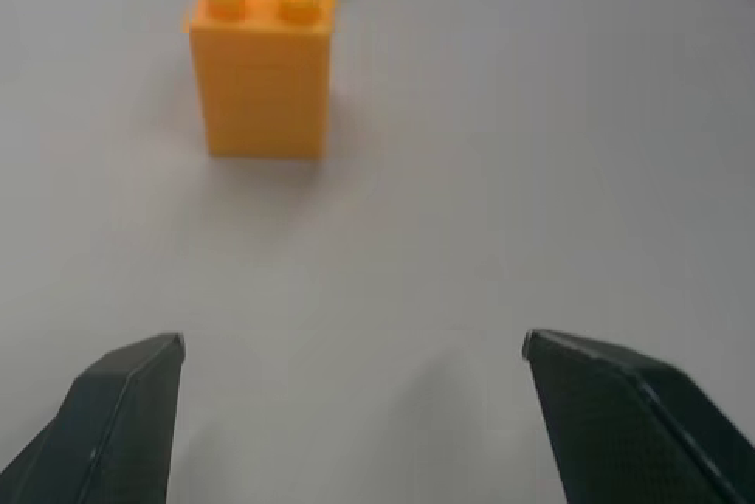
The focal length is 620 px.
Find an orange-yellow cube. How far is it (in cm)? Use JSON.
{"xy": [261, 47], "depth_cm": 13.0}
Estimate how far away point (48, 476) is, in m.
0.06
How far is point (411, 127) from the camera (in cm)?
15.5
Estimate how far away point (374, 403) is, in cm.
11.1
